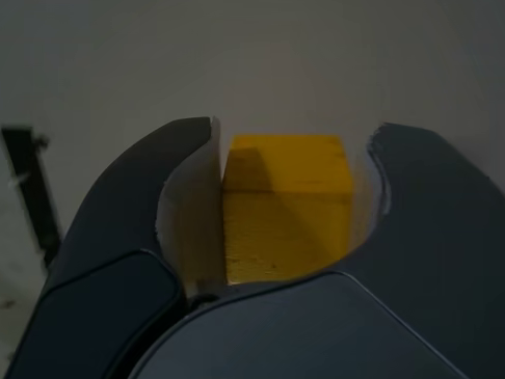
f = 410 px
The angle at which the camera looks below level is 58°.
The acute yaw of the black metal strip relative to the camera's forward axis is 4°.
